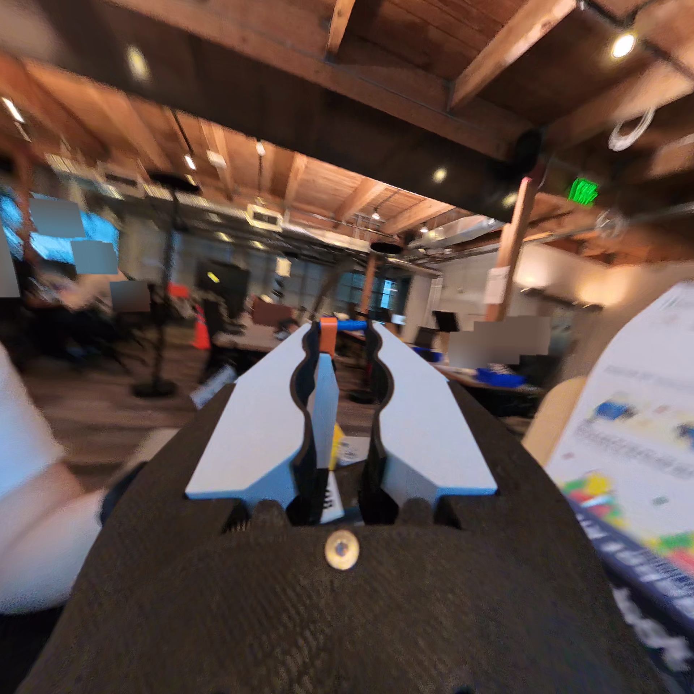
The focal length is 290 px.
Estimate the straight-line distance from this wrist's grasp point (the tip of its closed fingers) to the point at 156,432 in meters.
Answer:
0.768

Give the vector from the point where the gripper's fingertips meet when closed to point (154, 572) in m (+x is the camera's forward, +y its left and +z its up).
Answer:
(-0.102, 0.032, -0.052)

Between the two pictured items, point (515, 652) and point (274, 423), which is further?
point (274, 423)

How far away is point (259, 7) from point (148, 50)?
94.8 cm

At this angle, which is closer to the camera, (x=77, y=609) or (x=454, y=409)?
(x=77, y=609)

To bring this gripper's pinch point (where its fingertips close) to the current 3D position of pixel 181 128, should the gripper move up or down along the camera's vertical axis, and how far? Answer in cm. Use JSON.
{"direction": "up", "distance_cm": 341.3}

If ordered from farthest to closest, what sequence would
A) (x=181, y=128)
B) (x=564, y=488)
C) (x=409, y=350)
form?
(x=181, y=128) > (x=564, y=488) > (x=409, y=350)

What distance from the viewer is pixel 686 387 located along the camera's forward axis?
31.6cm

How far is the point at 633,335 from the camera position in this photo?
1.258ft

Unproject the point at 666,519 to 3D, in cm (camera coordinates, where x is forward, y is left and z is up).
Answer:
(28.5, -31.3, -17.0)

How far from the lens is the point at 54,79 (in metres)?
3.990

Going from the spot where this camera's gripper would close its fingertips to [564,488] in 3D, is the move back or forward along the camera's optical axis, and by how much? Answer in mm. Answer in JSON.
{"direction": "forward", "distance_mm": 208}

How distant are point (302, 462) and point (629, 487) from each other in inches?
16.50

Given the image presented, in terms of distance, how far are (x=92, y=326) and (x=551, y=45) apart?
16.068 feet

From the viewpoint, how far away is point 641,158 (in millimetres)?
3402

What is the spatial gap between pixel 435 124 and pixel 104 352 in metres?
4.415

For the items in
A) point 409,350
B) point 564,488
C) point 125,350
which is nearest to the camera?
point 409,350

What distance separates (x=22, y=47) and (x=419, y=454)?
12.163 ft

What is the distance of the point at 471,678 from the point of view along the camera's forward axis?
0.038 meters

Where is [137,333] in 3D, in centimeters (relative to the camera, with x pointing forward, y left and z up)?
(466.0, 335.2, 22.3)

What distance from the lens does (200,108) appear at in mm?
2377

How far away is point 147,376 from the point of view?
10.519 feet

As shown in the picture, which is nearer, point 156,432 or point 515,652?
point 515,652

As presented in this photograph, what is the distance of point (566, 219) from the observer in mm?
4891

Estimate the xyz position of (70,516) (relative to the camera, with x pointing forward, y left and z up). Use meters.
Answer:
(0.312, 0.297, -0.182)

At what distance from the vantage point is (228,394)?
3.51 inches

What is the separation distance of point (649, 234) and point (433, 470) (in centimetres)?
591.0
